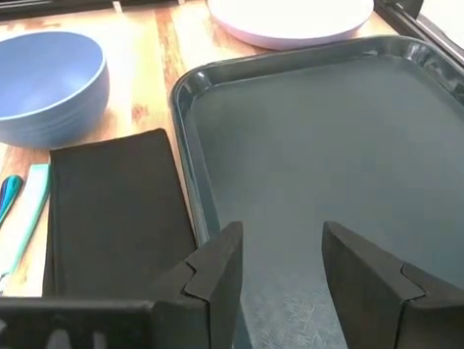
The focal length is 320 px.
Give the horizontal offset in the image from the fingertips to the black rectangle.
Left by 0.134m
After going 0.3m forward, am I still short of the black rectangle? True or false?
False
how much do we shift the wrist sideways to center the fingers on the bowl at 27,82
Left by 0.273m
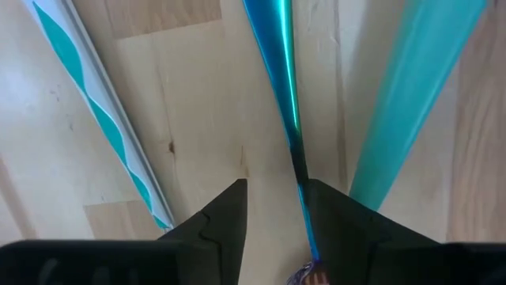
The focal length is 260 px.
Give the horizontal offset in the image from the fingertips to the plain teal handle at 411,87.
Right by 0.050m
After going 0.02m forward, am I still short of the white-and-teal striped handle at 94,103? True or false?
False
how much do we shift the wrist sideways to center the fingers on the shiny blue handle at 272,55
Left by 0.003m
